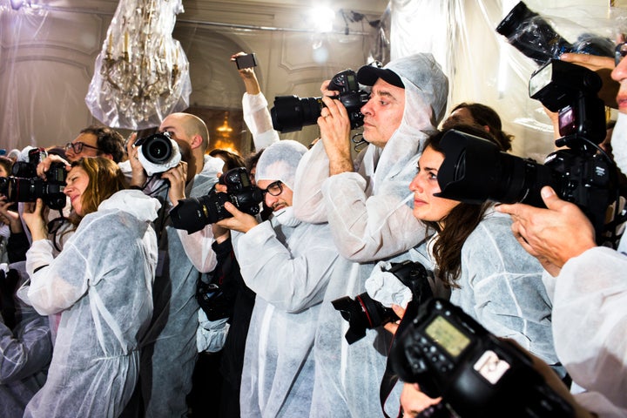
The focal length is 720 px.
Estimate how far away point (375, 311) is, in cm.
135.6
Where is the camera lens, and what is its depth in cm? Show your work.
Pixel: (488, 172)
Opposite edges: (443, 161), (558, 189)
Apparent size = sqrt((558 - 443)^2 + (189 - 161)^2) = 118 px
Actual size ≈ 19.0 cm
Distance from the camera = focal length * actual size / apparent size = 720 * 19.0 / 118 = 115.9 cm
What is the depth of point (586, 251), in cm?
108.7
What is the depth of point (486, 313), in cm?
133.0
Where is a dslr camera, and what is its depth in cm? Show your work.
Pixel: (560, 165)
Opposite edges: (438, 195), (603, 127)
Apparent size = sqrt((603 - 438)^2 + (195 - 127)^2) = 178 px
Actual size ≈ 29.0 cm
Distance from the camera = focal length * actual size / apparent size = 720 * 29.0 / 178 = 117.3 cm
